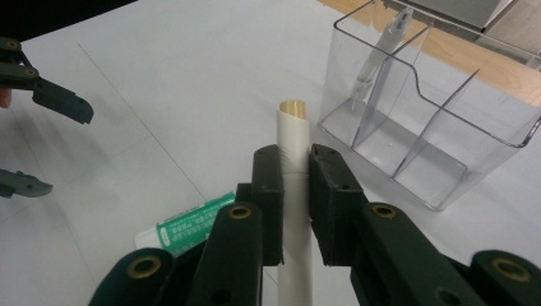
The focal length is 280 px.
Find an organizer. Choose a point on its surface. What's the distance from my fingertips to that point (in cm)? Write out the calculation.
Where the fingertips would meet: pixel (291, 168), depth ≈ 11.2 cm
Organizer: pixel (444, 117), depth ≈ 15.9 cm
Ahead = object depth - fingertip depth = 15.9 - 11.2 = 4.7 cm
Right of the fingertips ≈ 9.2 cm
Down from the fingertips ≈ -2.6 cm
Distance = sqrt(ahead^2 + right^2 + down^2) = sqrt(4.7^2 + 9.2^2 + (-2.6)^2) = 10.7 cm
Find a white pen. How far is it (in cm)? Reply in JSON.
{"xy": [393, 35], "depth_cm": 15.3}
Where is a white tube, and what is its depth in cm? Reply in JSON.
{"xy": [294, 128], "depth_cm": 9.6}
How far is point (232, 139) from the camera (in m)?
0.257
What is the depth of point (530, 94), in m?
0.172
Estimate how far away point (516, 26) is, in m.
1.441
